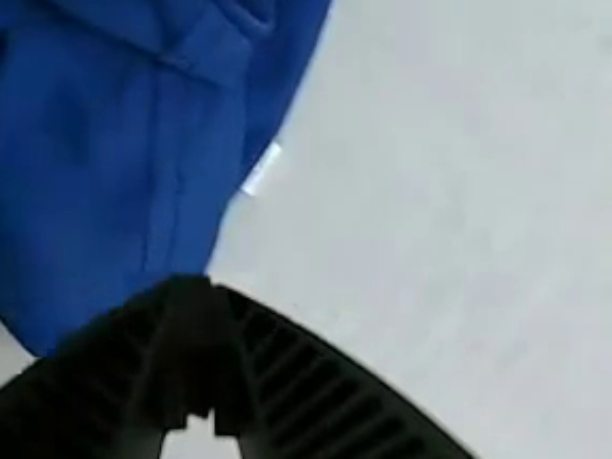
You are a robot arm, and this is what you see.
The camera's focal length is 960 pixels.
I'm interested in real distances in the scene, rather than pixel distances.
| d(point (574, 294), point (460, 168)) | 0.040 meters |
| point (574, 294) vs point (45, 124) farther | point (574, 294) |
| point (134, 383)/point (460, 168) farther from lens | point (460, 168) |
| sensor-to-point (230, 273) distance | 0.221 meters |
